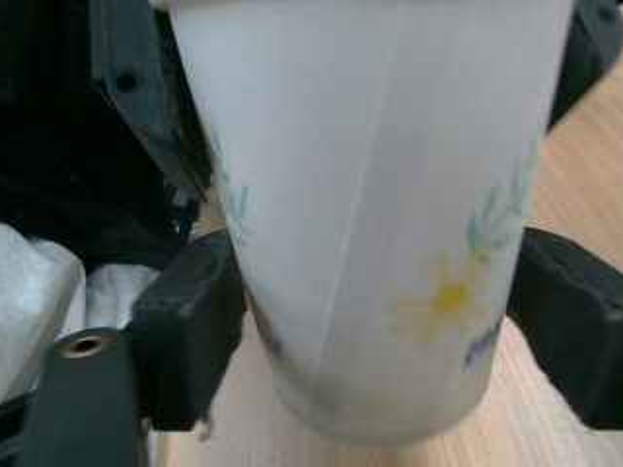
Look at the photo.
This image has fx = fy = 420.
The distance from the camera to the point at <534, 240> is 8.7cm.
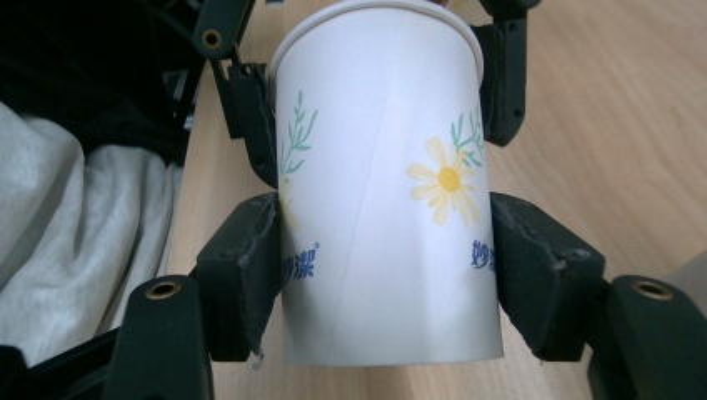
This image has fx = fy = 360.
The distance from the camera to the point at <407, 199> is 7.5cm.
